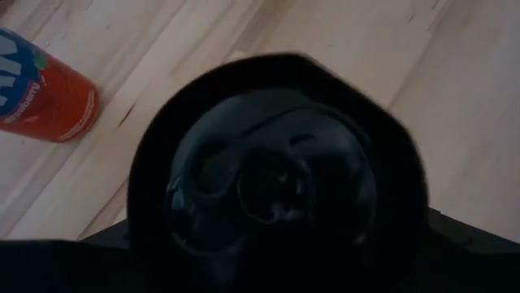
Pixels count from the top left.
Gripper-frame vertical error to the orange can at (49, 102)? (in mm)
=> 23 mm up
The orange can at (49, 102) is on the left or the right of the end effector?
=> left
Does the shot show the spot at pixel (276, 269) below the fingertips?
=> yes
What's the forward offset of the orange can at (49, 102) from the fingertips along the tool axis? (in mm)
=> 87 mm
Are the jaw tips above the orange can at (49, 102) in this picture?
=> no
